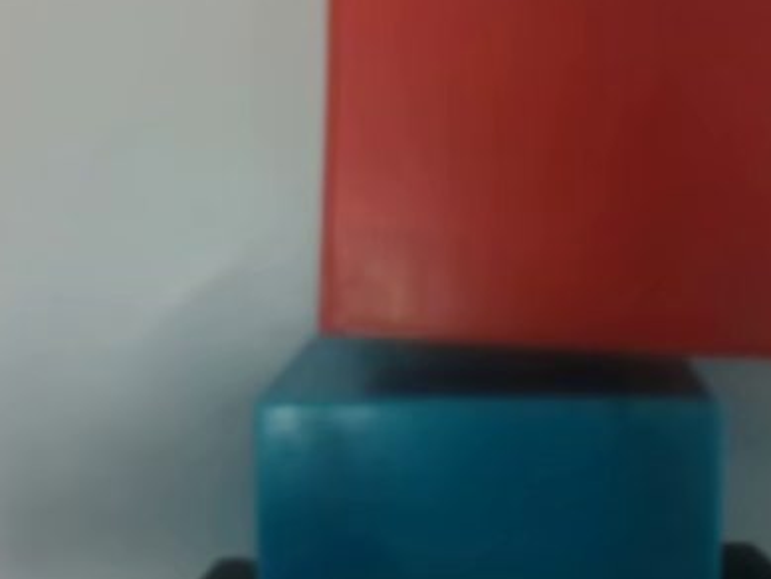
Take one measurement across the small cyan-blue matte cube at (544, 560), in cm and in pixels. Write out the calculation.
True size ≈ 4.1 cm
Endpoints: (258, 560), (720, 560)
Apparent size = 720 - 258 = 462 px
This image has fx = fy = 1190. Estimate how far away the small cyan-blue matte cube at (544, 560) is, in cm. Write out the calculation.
Distance = focal length * true size / apparent size = 1190 * 4.1 / 462 = 10.6 cm
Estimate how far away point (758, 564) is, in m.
0.111
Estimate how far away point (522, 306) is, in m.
0.102
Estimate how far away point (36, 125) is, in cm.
13.7
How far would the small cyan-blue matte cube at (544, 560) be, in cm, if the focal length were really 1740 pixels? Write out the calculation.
Distance = focal length * true size / apparent size = 1740 * 4.1 / 462 = 15.4 cm
